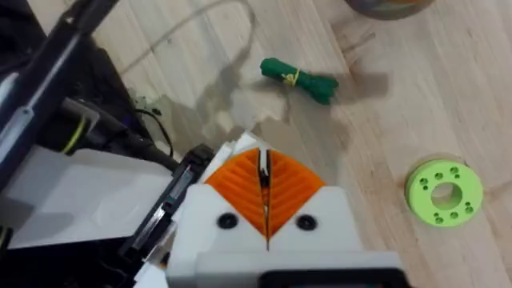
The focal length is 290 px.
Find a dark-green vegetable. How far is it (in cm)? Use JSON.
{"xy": [300, 78], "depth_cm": 36.4}
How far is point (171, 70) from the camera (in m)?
0.401
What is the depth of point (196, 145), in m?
0.417
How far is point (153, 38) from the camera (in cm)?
39.6
